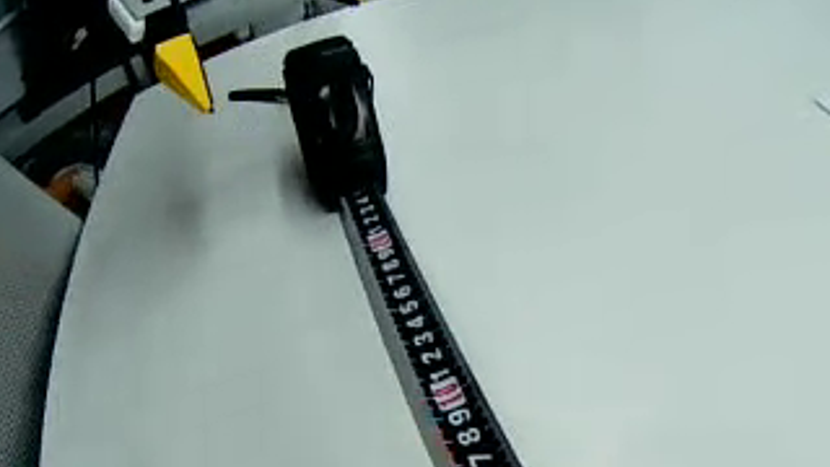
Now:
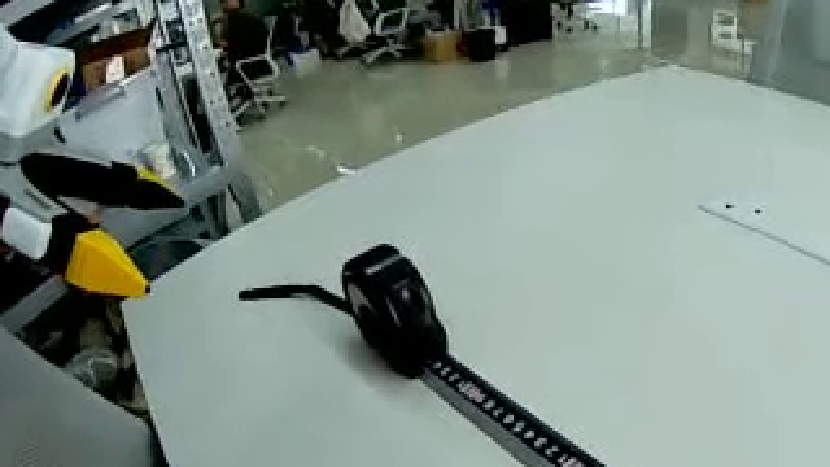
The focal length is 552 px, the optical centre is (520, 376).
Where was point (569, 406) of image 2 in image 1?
[506, 294]
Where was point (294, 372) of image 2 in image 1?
[226, 180]
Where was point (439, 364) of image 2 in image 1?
[364, 200]
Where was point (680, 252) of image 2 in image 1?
[770, 144]
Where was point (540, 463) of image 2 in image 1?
[407, 367]
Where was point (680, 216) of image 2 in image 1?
[788, 106]
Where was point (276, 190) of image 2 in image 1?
hidden
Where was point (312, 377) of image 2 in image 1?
[238, 189]
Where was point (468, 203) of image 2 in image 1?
[526, 32]
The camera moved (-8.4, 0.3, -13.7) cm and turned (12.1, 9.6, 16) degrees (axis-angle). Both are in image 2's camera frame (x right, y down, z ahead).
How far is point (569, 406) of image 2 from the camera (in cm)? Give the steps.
In image 1: (506, 294)
Lens distortion: small
With the camera's turn undone = (506, 294) rotated by (-12.1, -9.6, -16) degrees = (407, 430)
Parallax in x = 407 − 569 = -162 px
Pixels from centre = 407 − 520 = -113 px
Depth = (focal length × move right − pixels from centre × move ahead) ÷ parallax = (552 × (-8.4) − (-113) × (-13.7)) ÷ (-162) = (-4636.8 − 1548.1) ÷ (-162) = -6184.9 ÷ (-162) = 38.2 cm
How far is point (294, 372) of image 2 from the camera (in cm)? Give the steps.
In image 1: (226, 180)
Lens distortion: too large to triangulate
Estimated depth ≈ 43.2 cm
